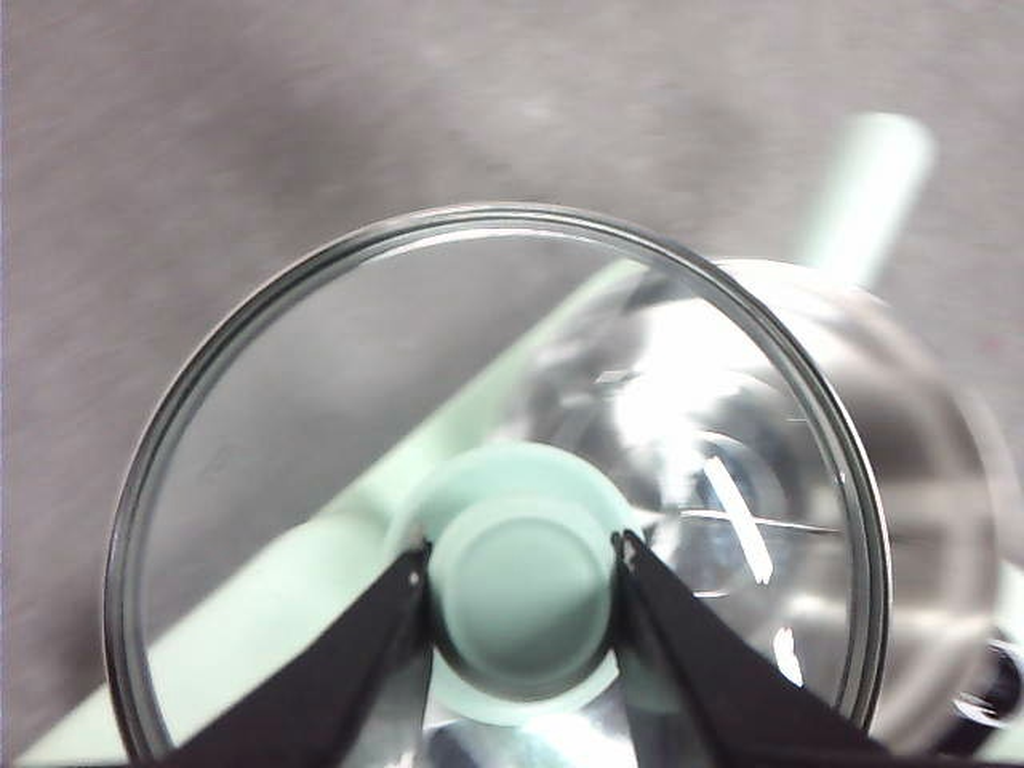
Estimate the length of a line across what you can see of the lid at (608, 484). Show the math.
Actual size ~ 15.2 cm
Endpoints: (125, 484), (871, 484)
Apparent size = 871 - 125 = 746 px
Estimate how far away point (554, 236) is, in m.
0.158
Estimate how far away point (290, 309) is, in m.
0.148
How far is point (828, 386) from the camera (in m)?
0.156
